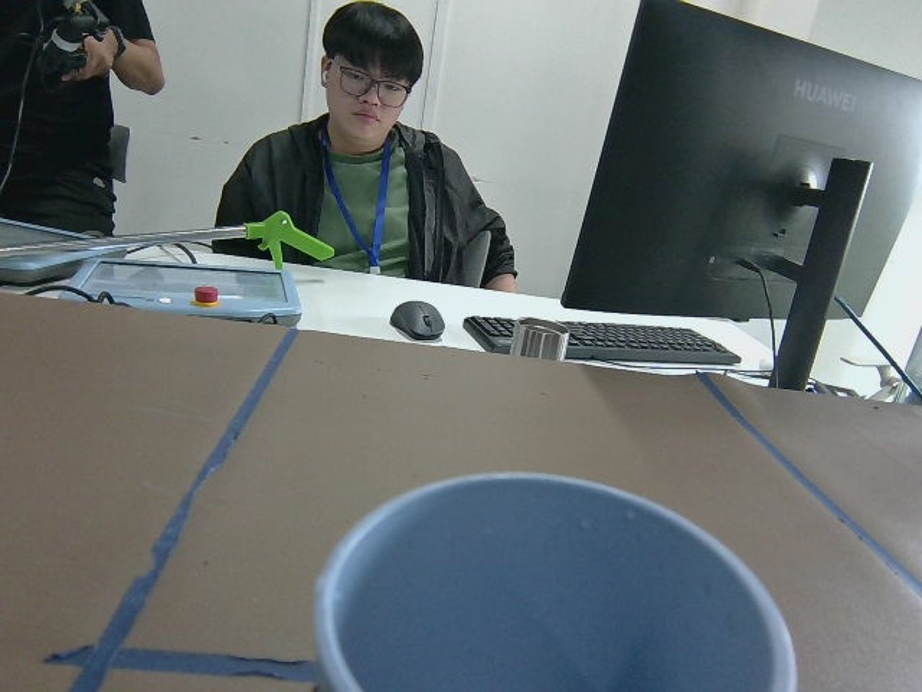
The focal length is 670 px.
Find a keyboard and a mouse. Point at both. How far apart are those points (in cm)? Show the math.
Keyboard: pixel (594, 339), depth ≈ 104.7 cm
Mouse: pixel (418, 317), depth ≈ 99.0 cm
Offset in the image plane ≈ 27.4 cm
Depth offset = 104.7 − 99.0 = 5.7 cm
Straight-line distance = √(offset in the image plane² + depth offset²) = √(27.4² + 5.7²) = 28.0 cm
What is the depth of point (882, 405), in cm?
67.7
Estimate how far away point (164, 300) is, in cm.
86.0
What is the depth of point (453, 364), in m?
0.596
